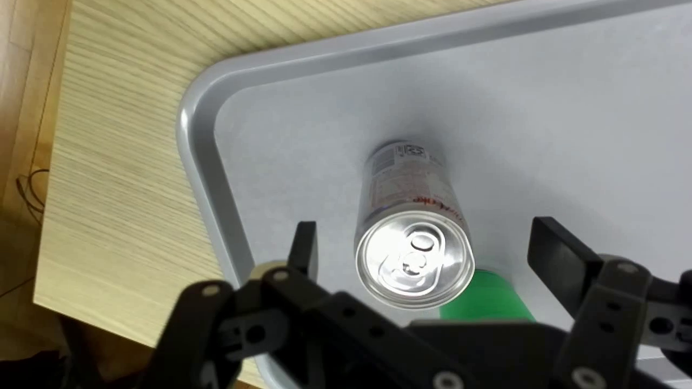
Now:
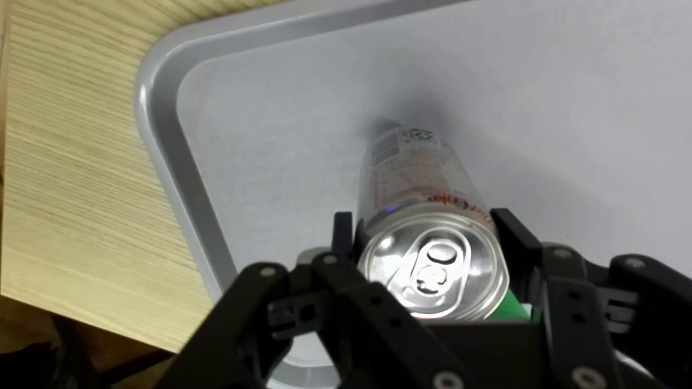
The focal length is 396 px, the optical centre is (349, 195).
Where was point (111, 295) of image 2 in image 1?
[139, 306]
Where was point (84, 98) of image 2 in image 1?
[128, 120]
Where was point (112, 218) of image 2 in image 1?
[145, 232]
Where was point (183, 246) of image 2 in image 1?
[211, 260]
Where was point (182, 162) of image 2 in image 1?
[217, 182]
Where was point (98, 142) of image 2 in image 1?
[137, 161]
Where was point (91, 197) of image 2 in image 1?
[127, 212]
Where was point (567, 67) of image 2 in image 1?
[582, 102]
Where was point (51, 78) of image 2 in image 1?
[99, 101]
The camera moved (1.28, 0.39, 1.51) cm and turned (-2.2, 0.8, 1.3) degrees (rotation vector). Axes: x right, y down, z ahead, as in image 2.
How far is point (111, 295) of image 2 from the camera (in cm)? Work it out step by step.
Match in image 1: (139, 306)
Lens distortion: small
Without the rotation = (139, 306) rotated by (2.2, -0.8, -1.3) degrees = (136, 295)
Shift in x = 136 - 111 = 25 px
Pixels from centre = 136 - 349 = -213 px
Depth = (focal length * move right - pixels from centre * move ahead) / shift = (396 * 1.28 - (-213) * 1.51) / 25 = (506.88 - (-321.63)) / 25 = 828.51 / 25 = 33.1 cm
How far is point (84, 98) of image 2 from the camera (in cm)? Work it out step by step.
Match in image 1: (128, 120)
Lens distortion: small
Without the rotation = (128, 120) rotated by (2.2, -0.8, -1.3) degrees = (117, 109)
Shift in x = 117 - 84 = 33 px
Pixels from centre = 117 - 349 = -232 px
Depth = (focal length * move right - pixels from centre * move ahead) / shift = (396 * 1.28 - (-232) * 1.51) / 33 = (506.88 - (-350.32)) / 33 = 857.2 / 33 = 26.0 cm
